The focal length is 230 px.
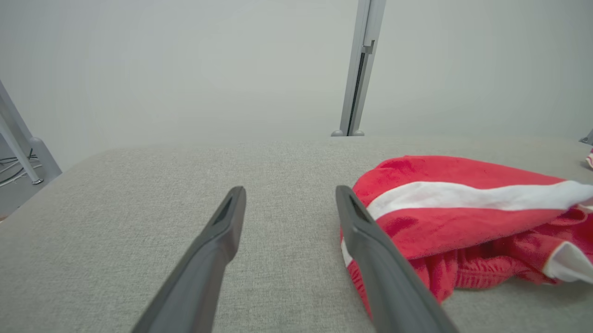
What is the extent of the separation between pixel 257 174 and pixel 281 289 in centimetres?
16.0

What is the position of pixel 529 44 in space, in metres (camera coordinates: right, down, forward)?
(0.707, -0.399, 0.647)

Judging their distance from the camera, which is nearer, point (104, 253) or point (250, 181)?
point (104, 253)

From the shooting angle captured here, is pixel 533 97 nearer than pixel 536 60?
No

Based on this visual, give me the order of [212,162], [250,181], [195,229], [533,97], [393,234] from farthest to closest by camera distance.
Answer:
1. [533,97]
2. [212,162]
3. [250,181]
4. [195,229]
5. [393,234]

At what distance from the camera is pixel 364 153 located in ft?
1.174

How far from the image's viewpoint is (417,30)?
612 mm

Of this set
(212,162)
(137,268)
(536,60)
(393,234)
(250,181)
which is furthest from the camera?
(536,60)

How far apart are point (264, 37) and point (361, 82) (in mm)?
309

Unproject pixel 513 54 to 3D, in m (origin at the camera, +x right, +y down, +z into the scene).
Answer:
(0.666, -0.371, 0.663)

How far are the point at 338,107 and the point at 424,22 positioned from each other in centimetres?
31.8

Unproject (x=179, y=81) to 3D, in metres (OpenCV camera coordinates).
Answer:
(-0.331, -0.269, 0.640)

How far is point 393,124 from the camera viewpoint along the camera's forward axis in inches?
30.36

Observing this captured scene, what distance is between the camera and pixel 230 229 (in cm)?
8.0

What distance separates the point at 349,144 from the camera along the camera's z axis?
39.8 centimetres

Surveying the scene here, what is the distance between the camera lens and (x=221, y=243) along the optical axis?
7.6 centimetres

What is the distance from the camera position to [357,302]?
0.544 ft

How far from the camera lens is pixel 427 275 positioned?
5.77 inches

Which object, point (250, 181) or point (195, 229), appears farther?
point (250, 181)

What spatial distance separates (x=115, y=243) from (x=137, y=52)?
1.974 feet

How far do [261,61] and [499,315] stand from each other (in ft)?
2.229

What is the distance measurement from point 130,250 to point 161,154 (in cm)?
20.3

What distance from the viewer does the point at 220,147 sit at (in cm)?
38.4
